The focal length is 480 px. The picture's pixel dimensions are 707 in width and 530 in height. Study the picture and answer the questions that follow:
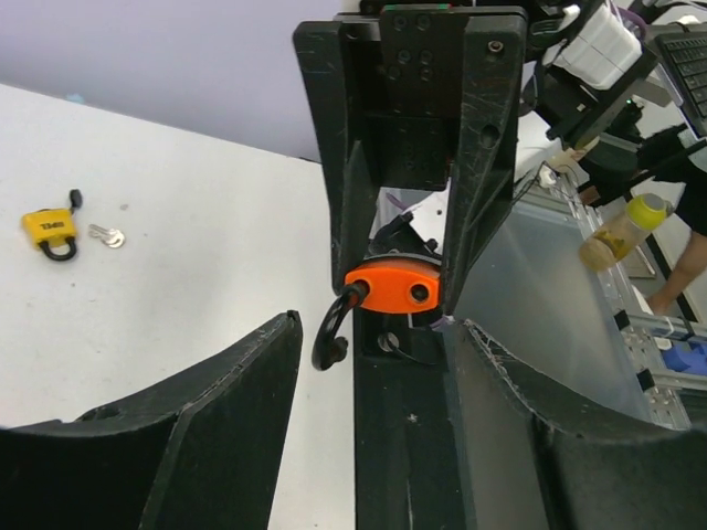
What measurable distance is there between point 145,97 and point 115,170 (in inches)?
6.55

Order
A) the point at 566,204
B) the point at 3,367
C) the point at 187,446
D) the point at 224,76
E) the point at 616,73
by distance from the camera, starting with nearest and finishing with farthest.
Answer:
the point at 187,446 < the point at 616,73 < the point at 3,367 < the point at 224,76 < the point at 566,204

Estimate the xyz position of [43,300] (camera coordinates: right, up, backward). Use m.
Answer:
(-0.340, -0.040, -0.551)

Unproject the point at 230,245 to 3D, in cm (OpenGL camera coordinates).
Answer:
(-16.7, 2.6, -67.3)

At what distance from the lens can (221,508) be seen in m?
0.086

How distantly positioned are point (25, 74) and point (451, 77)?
0.793 metres

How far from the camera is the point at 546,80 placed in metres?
0.509

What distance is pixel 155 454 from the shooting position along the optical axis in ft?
0.205

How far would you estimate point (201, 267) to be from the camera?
638 mm

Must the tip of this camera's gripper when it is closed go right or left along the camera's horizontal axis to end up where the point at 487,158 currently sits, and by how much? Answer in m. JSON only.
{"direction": "right", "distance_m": 0.049}

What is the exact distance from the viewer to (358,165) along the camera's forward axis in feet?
0.745

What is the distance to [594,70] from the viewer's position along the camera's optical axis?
43.1 centimetres

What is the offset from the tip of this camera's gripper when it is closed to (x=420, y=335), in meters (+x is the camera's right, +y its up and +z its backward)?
(0.089, -0.081, -0.528)

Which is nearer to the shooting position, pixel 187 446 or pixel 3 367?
pixel 187 446

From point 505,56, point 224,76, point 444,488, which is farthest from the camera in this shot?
point 224,76

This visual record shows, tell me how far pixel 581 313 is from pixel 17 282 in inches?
32.92

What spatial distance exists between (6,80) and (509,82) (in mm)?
851

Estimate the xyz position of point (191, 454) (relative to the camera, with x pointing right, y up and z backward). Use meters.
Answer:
(-0.024, -0.029, -0.073)

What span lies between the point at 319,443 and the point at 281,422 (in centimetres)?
45.3

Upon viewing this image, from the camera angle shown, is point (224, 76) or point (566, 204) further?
point (566, 204)

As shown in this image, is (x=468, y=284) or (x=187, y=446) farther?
(x=468, y=284)

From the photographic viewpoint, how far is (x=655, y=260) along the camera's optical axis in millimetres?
2467

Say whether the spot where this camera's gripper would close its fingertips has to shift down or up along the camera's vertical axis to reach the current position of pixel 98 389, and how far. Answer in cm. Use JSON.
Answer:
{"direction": "down", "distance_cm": 11.0}

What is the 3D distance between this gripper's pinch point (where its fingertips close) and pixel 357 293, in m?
0.056

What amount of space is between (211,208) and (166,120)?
0.730 feet

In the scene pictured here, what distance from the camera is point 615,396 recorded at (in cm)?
73.9

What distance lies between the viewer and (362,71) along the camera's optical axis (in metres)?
0.222
